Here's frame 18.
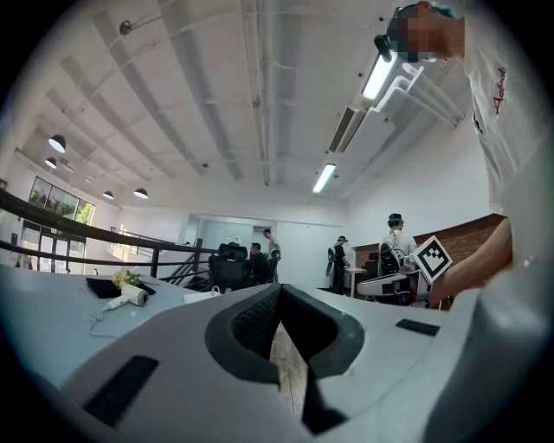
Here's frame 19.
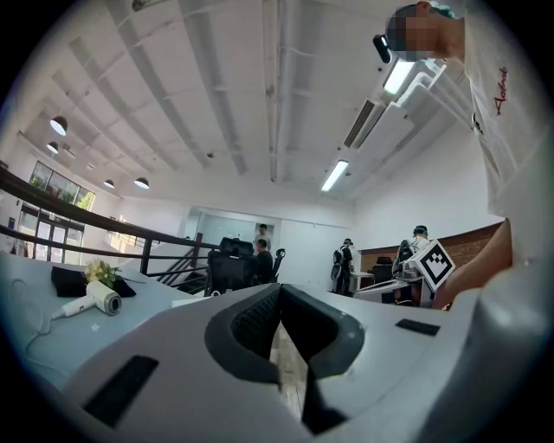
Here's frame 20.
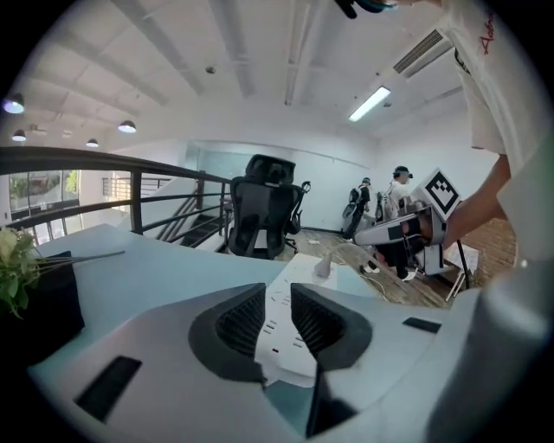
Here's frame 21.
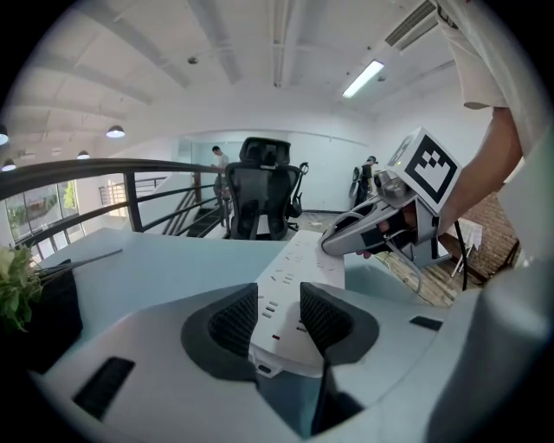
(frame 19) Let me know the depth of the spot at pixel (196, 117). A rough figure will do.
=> 239 centimetres
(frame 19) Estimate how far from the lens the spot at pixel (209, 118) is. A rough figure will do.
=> 243 centimetres
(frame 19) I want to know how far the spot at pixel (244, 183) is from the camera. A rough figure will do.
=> 431 centimetres
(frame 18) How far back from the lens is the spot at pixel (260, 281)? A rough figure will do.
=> 235 centimetres
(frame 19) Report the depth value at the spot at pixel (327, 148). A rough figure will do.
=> 275 centimetres
